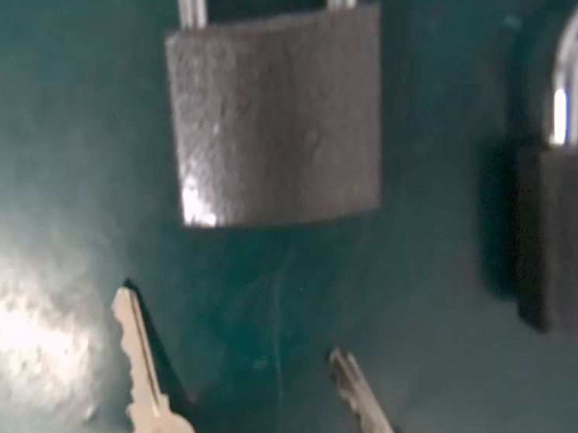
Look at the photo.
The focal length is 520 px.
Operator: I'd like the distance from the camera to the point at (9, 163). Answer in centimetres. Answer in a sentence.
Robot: In this image, the depth of the point at (9, 163) is roughly 8.6 cm.
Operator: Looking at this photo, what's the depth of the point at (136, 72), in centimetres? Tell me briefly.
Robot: The camera depth at the point at (136, 72) is 8.6 cm.
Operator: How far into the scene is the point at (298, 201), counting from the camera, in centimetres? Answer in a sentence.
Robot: From the viewpoint of this photo, the point at (298, 201) is 8.3 cm away.
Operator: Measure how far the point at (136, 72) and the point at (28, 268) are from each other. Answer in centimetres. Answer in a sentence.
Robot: A straight line from the point at (136, 72) to the point at (28, 268) would be 4.0 cm long.
